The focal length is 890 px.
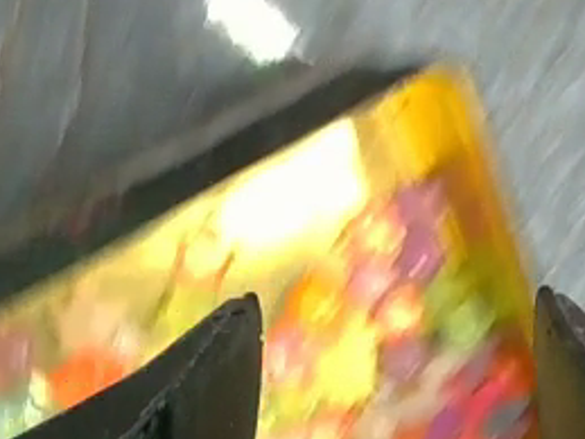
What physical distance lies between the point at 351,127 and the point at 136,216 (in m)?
0.077

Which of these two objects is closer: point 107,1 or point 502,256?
point 107,1

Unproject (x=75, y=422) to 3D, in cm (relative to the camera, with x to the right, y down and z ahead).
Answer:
(-2.2, 2.1, 9.6)

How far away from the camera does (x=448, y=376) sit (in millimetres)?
332

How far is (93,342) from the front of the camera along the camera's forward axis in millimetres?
276

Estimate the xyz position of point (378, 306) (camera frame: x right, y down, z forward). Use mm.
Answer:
(31, 31, 318)

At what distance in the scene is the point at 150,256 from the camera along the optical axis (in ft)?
0.923

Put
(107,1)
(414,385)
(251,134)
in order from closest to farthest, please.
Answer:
(107,1)
(251,134)
(414,385)

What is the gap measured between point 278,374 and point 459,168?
3.69 inches

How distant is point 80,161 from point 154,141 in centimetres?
2.3

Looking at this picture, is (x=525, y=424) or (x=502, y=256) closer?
(x=502, y=256)

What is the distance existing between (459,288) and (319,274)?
56mm

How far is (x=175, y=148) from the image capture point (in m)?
0.282

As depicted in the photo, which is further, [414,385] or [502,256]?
[414,385]

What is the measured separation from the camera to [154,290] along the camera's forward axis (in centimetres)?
28.3

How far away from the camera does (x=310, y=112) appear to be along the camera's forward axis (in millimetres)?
300

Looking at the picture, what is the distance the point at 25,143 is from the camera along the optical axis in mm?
264

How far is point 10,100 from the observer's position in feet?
0.853

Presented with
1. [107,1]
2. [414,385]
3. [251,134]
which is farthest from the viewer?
[414,385]

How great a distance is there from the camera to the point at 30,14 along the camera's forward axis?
0.844ft

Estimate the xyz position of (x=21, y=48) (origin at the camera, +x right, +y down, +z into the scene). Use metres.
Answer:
(-0.075, -0.048, 0.258)

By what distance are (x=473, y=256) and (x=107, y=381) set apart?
133 mm

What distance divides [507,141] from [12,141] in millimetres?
179
